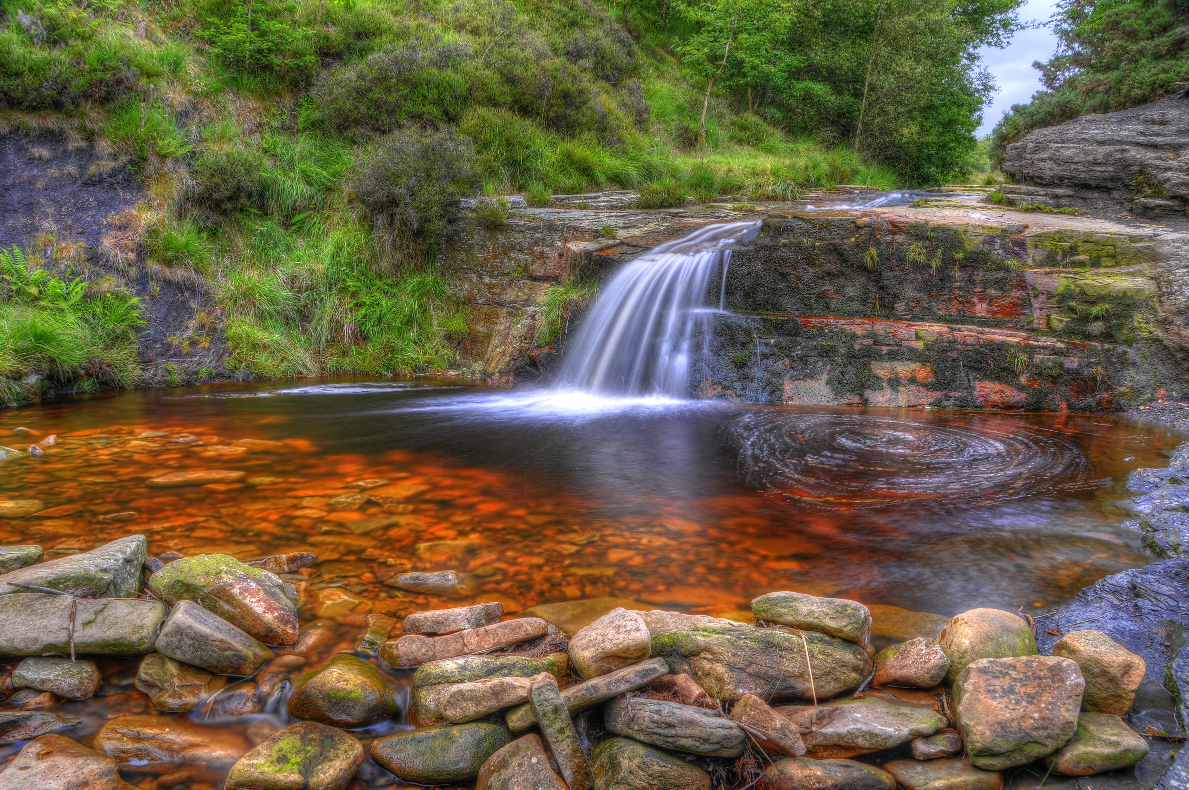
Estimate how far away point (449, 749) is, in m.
1.68
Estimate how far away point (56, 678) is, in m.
1.83
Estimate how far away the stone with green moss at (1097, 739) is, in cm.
156.3
